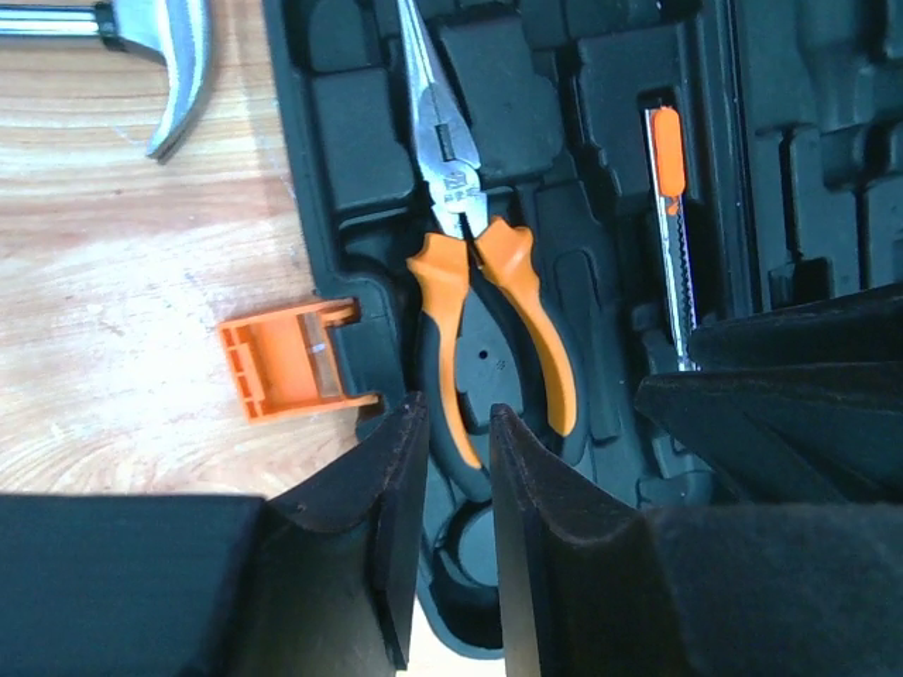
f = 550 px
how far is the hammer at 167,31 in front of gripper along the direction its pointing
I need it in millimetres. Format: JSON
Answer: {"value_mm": 85}
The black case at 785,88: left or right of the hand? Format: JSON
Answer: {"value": "right"}
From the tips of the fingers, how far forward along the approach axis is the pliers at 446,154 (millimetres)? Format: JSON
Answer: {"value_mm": 72}
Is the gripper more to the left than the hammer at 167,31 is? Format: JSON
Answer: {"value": false}
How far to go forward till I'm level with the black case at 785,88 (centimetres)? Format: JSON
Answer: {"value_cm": 13.6}
